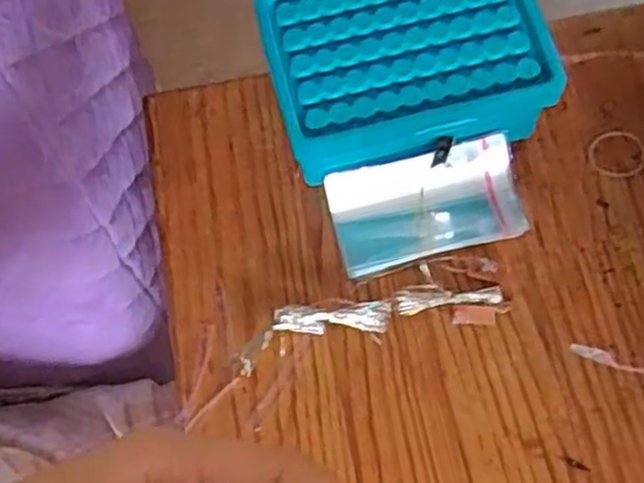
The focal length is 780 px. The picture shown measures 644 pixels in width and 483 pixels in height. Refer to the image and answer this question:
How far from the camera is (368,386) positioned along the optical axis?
0.401 metres

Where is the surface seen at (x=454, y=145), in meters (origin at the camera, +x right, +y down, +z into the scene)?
(0.071, -0.050, 0.422)

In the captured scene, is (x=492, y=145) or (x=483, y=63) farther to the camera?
(x=492, y=145)

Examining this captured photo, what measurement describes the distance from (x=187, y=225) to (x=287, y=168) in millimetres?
66

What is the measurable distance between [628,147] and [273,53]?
0.205 meters

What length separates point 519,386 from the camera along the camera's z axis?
39.6 centimetres

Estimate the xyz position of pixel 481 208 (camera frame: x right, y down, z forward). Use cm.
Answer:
(8.6, -1.7, 42.3)

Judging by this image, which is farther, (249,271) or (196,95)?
(196,95)

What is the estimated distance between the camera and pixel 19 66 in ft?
1.065

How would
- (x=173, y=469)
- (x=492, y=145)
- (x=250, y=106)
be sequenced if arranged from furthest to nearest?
(x=250, y=106)
(x=492, y=145)
(x=173, y=469)

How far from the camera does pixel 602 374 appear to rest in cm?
39.3

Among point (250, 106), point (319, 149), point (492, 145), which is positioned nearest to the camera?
point (319, 149)

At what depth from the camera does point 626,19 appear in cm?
46.9

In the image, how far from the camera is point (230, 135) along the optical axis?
1.525 ft

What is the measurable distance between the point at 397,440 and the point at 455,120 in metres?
0.161

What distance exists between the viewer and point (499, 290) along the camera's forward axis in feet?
1.342

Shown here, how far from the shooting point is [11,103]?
0.318 meters

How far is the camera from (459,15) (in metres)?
0.390

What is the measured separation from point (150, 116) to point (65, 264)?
11.9cm

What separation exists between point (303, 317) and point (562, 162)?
6.75 inches

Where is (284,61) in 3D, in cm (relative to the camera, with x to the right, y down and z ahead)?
(-1.8, -8.7, 39.2)

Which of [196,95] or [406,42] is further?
[196,95]

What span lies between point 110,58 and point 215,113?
67 millimetres
